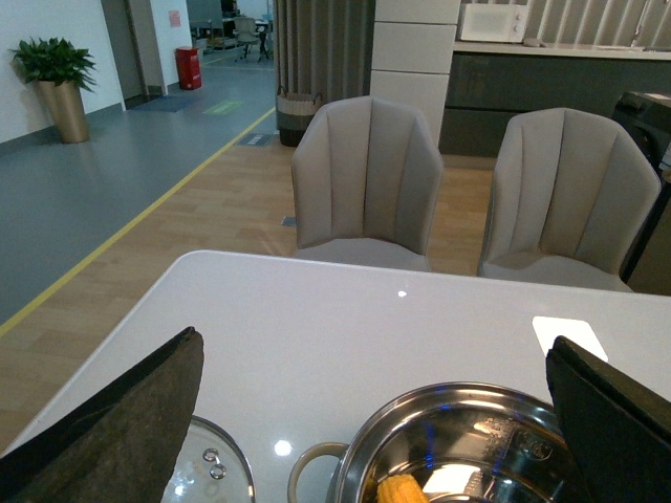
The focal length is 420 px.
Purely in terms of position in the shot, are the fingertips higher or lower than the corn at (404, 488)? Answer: higher
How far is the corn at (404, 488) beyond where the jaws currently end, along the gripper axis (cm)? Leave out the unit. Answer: 12.7
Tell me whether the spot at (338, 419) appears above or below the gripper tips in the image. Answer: below
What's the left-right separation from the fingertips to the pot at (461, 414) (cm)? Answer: right: 10.3
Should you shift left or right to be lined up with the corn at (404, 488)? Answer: right
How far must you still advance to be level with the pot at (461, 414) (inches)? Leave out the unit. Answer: 6.7
